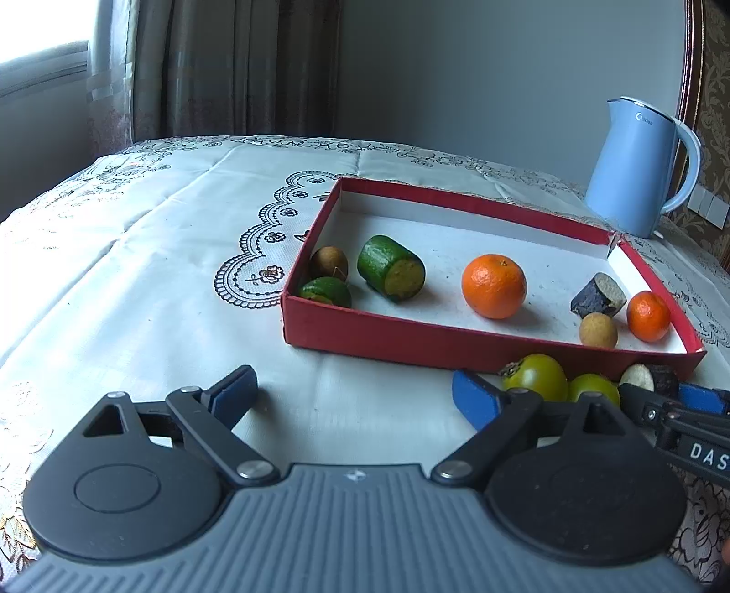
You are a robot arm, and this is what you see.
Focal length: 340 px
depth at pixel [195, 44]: 0.575m.
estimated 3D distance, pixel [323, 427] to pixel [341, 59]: 1.349m.
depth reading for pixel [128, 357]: 0.156m.
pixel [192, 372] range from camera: 0.158m.
